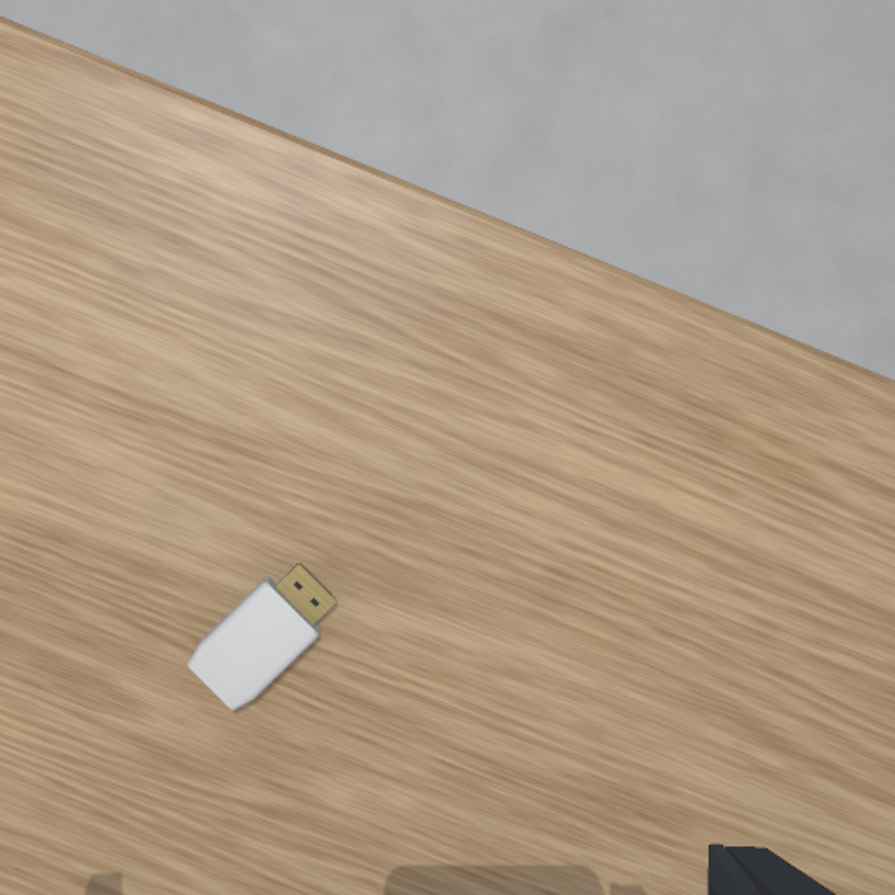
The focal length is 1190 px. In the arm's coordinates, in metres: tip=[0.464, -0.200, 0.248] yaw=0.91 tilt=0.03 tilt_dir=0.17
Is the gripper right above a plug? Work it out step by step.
Plug: at (261, 636)
Going straight down, the gripper lands at: (308, 588)
Offset right in the picture ≈ -0.012 m
Offset up in the picture ≈ -0.012 m
Picture right, in the arm's axes = (cos(yaw), sin(yaw)) = (cos(0.91), sin(0.91)) = (0.614, 0.790)
Picture up, in the arm's axes = (-sin(yaw), cos(yaw)) = (-0.790, 0.614)
Move = offset right · picture right + offset up · picture up = -0.012 · (0.614, 0.790) + (-0.012) · (-0.790, 0.614) = (0.002, -0.017) m
Target = tip + move = (0.464, -0.200) + (0.002, -0.017) = (0.466, -0.217) m
Length of the move = √(0.002² + (-0.017)²) = 0.017 m
Lined up (within 0.02 m)? 0.017 < 0.02, so yes
